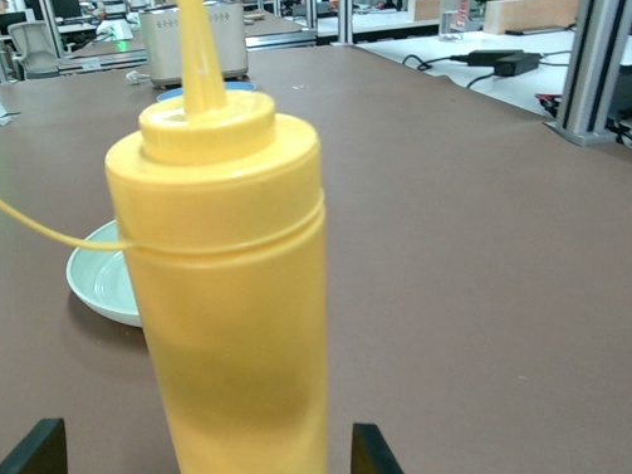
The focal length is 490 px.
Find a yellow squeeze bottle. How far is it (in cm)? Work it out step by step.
Position in the image: (224, 319)
Edges: (130, 278), (324, 260)
Size in the image = √((324 - 130)² + (278 - 260)²) = 195 px
Real size ≈ 5.7 cm
Depth = focal length · real size / size in the image = 490 · 5.7 / 195 = 14.3 cm
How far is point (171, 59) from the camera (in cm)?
116.5
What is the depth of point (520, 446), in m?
0.229
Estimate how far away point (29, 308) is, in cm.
37.8
